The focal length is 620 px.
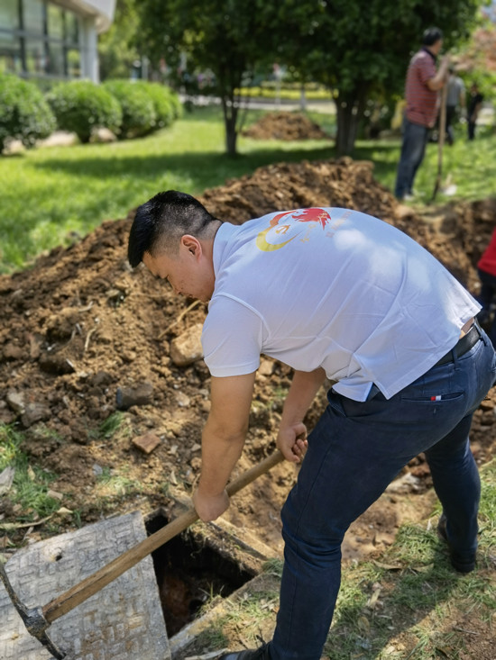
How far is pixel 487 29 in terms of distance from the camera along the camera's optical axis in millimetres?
12812

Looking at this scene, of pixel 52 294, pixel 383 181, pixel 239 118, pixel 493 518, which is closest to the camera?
pixel 493 518

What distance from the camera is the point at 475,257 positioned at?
6.61 meters

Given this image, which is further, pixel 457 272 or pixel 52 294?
pixel 457 272

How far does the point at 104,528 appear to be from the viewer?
291 cm

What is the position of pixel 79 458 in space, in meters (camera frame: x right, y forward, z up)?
(-0.89, 3.27, -0.68)

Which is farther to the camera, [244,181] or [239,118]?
[239,118]

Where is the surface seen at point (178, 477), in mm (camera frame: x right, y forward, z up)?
(-369, 3268, -781)

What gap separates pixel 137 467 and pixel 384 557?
1330 mm

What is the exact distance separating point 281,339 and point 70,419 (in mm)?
2029

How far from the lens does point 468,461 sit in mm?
2387

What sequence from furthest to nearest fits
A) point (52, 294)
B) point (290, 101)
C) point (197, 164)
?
point (290, 101) > point (197, 164) > point (52, 294)

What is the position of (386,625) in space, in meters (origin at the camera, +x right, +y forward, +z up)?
(0.56, 2.49, -1.19)

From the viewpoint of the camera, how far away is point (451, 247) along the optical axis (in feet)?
20.3

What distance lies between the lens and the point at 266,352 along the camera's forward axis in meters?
1.92

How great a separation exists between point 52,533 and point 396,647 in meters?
1.62

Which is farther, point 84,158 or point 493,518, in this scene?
point 84,158

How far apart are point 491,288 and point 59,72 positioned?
53.6ft

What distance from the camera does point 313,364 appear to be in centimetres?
191

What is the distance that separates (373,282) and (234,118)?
426 inches

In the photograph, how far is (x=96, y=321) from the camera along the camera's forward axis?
154 inches

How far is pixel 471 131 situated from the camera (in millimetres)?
13242

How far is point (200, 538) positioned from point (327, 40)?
9.13 metres
